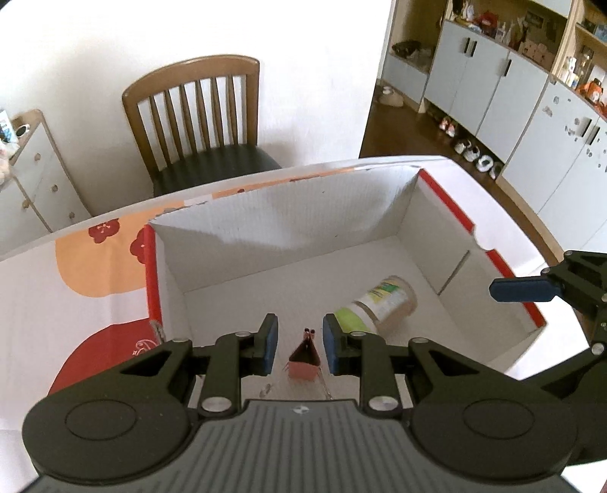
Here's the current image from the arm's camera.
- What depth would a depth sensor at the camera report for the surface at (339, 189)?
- 0.268 metres.
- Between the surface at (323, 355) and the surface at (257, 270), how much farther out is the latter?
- 0.049 metres.
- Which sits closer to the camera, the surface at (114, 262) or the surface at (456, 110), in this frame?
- The surface at (114, 262).
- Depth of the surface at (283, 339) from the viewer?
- 0.267 metres.
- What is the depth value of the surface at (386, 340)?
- 0.269 metres.
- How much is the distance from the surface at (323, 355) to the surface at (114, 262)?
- 0.271 metres.
